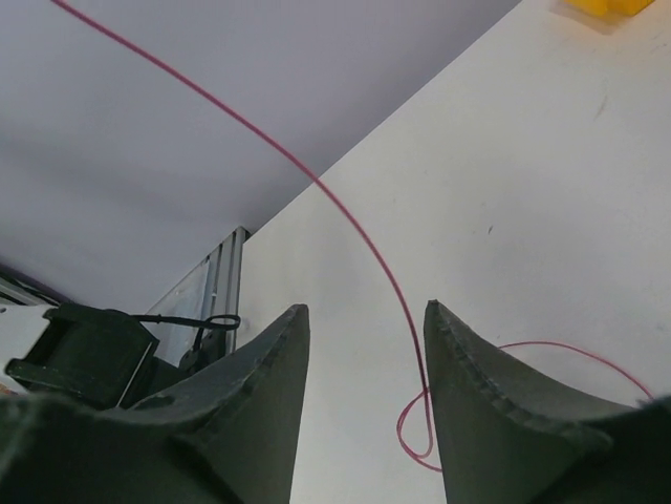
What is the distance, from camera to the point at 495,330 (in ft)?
0.86

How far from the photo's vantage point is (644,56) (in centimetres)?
31.3

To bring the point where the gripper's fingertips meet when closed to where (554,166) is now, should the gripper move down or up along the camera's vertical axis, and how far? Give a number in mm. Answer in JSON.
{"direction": "up", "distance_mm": 80}

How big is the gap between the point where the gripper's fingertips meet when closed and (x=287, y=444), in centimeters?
6.0

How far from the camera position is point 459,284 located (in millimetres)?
307

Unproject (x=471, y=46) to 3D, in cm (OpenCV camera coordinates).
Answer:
(16.1, -24.3, 52.4)

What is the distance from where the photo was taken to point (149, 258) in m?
0.71

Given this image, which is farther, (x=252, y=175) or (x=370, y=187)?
(x=252, y=175)

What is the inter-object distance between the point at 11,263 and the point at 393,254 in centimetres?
59.6

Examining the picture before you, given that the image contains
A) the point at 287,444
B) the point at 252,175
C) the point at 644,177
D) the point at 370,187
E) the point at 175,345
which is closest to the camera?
the point at 287,444

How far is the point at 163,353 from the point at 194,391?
515 millimetres

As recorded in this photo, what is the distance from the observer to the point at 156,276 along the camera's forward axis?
726 millimetres

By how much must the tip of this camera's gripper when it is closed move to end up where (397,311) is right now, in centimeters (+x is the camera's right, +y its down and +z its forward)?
(3.6, 2.5, 18.5)

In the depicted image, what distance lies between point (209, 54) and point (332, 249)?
0.30 metres

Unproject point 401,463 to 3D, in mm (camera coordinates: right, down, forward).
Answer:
(38, 121, 255)

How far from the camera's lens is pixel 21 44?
52.9 cm

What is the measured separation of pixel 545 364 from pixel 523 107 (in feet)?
0.79

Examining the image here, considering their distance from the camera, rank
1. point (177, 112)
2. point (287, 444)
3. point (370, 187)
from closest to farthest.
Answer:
point (287, 444)
point (370, 187)
point (177, 112)

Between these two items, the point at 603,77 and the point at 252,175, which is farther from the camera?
the point at 252,175

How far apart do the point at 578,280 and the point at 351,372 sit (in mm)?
167

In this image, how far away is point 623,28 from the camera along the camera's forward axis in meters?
0.35

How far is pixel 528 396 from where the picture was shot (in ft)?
0.23

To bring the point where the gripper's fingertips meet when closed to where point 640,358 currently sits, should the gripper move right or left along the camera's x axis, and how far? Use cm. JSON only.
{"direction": "right", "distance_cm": 13.0}

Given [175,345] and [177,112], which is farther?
[177,112]

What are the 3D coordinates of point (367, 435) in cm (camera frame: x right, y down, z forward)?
(2.1, 11.6, 28.4)

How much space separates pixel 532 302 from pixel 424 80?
42.9 cm

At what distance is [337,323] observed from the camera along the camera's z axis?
0.38m
